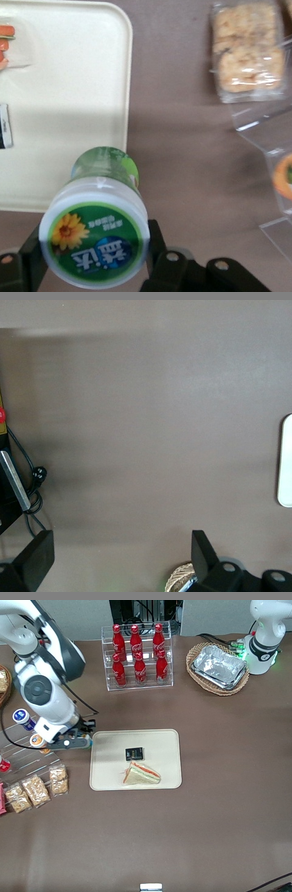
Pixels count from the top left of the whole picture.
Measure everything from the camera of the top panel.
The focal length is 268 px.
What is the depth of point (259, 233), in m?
0.382
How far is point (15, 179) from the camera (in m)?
0.362
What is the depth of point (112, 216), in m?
0.126
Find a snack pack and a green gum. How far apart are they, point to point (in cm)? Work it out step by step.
Snack pack: pixel (248, 49), depth ≈ 27.5 cm
Green gum: pixel (97, 227), depth ≈ 12.7 cm
Offset in the image plane ≈ 19.8 cm
Depth offset = 27.5 − 12.7 = 14.8 cm
Distance = √(offset in the image plane² + depth offset²) = √(19.8² + 14.8²) = 24.7 cm
